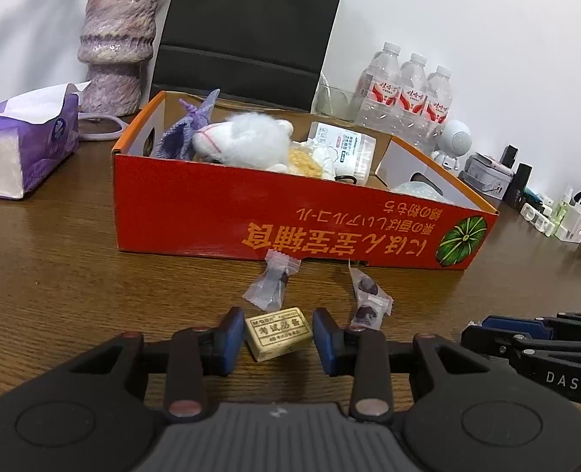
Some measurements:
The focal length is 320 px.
camera depth of the surface at (488, 310) = 24.9 centimetres
viewer distance to the surface at (430, 57) = 54.4 centimetres
camera-to-surface at (543, 311) distance = 27.5 centimetres
the surface at (115, 136) observed depth = 35.9 centimetres
